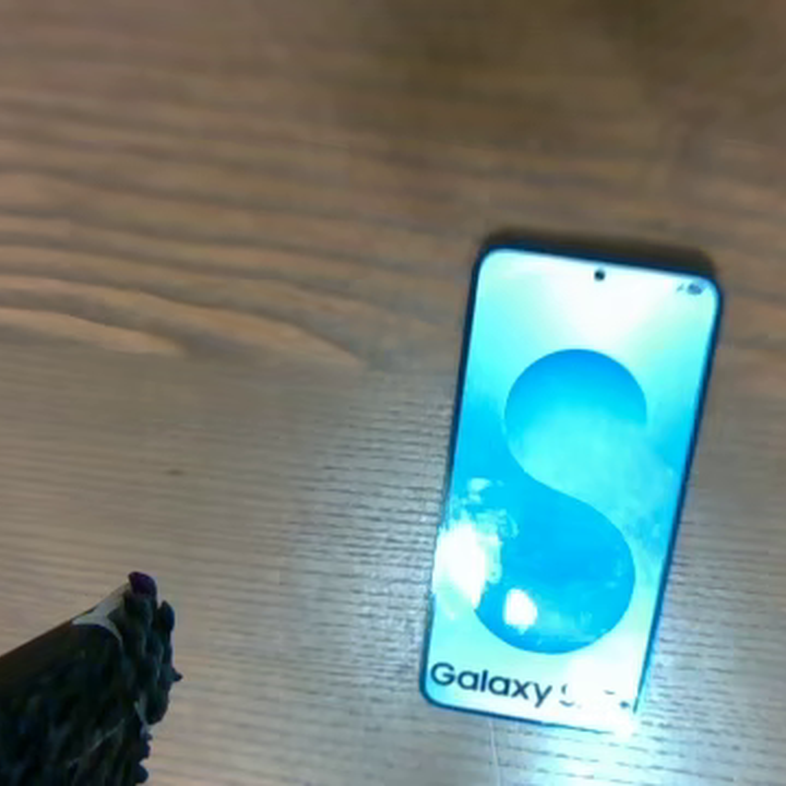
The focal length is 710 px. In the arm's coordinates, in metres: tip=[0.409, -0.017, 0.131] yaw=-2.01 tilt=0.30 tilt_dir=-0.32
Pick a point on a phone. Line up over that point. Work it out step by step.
Phone: pixel (592, 317)
Where the gripper would land: (506, 436)
Offset right in the image ≈ 0.026 m
Offset up in the image ≈ 0.037 m
Image right, in the arm's axes = (cos(yaw), sin(yaw)) = (cos(-2.01), sin(-2.01)) = (-0.425, -0.905)
Image up, in the arm's axes = (-sin(yaw), cos(yaw)) = (0.905, -0.425)
Move = offset right × image right + offset up × image up = 0.026 × (-0.425, -0.905) + 0.037 × (0.905, -0.425) = (0.022, -0.039) m
Goal = tip + move = (0.409, -0.017) + (0.022, -0.039) = (0.431, -0.056) m
Length of the move = √(0.022² + (-0.039)²) = 0.045 m
Lined up before the move (within 0.02 m)? 0.045 ≥ 0.02, so no
